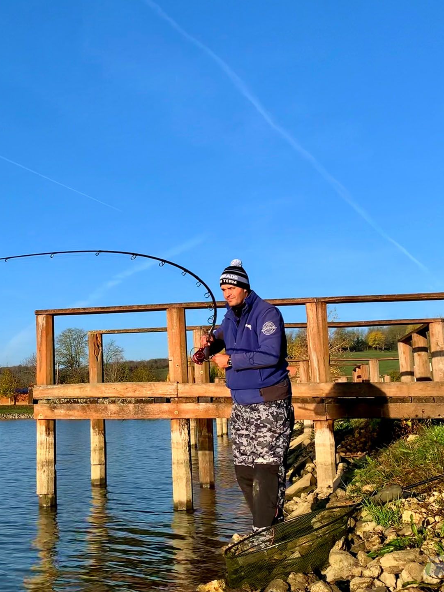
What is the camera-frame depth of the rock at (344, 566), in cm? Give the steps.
Opposite edges: (323, 571), (361, 571)
Actual size across the view ≈ 34.8 cm
Size in the image = 361 − 323 = 38 px
Focal length ≈ 680 px
Depth = focal length × actual size / size in the image = 680 × 34.8 / 38 = 622.7 cm
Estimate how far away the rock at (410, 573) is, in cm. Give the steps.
Opposite edges: (398, 575), (423, 575)
Actual size across the view ≈ 20.2 cm
Size in the image = 423 − 398 = 25 px
Depth = focal length × actual size / size in the image = 680 × 20.2 / 25 = 549.4 cm
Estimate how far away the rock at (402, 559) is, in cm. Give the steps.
Opposite edges: (381, 567), (421, 553)
Actual size across the view ≈ 36.2 cm
Size in the image = √((421 − 381)² + (567 − 553)²) = 42 px
Depth = focal length × actual size / size in the image = 680 × 36.2 / 42 = 586.1 cm
